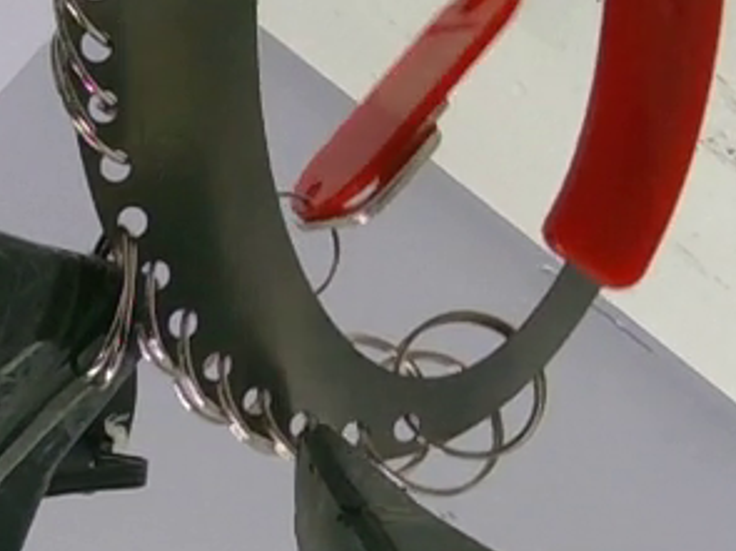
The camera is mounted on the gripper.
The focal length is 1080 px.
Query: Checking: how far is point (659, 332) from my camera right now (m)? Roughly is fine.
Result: 0.73 metres
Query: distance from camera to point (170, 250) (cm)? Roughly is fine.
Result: 15 centimetres
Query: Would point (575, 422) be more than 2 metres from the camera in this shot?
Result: no
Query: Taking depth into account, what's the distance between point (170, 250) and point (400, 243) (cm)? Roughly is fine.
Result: 70 centimetres
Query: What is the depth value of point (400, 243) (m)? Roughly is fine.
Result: 0.84 metres
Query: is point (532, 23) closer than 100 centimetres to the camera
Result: yes
